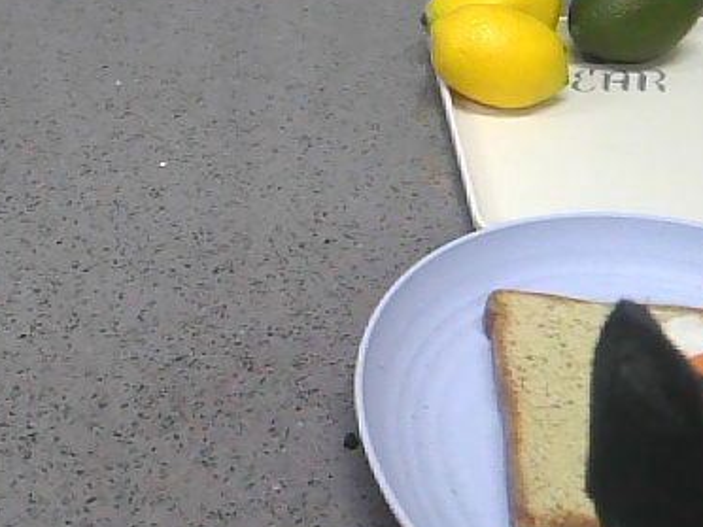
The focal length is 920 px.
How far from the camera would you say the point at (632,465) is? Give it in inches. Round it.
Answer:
Roughly 4 in from the viewpoint.
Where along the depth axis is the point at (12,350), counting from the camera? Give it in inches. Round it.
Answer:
Depth: 15 in.
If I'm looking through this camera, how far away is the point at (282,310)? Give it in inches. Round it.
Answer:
About 16 in from the camera.
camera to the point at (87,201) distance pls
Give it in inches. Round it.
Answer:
It's 18 in away.
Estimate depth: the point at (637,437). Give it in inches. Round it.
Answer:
4 in, roughly.
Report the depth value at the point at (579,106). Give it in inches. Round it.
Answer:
Looks like 22 in.
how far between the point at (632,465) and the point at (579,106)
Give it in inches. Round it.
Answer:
I get 19 in.
